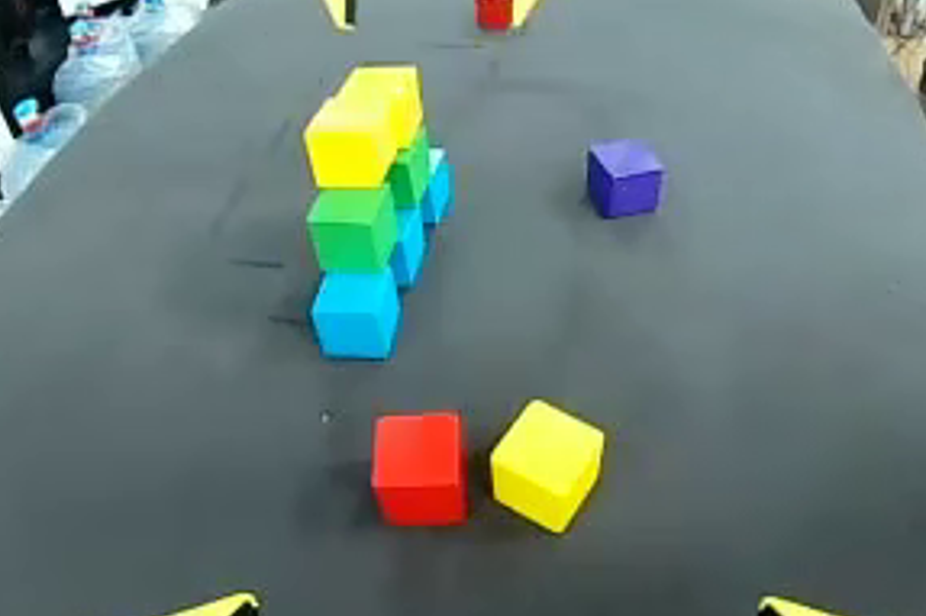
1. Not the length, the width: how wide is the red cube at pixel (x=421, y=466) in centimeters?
3.2 centimeters
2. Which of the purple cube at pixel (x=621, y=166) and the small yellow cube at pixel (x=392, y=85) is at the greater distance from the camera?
the purple cube
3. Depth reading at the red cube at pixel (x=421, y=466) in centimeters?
23.8 centimeters
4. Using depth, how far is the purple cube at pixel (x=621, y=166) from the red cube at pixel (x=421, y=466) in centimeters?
19.8 centimeters
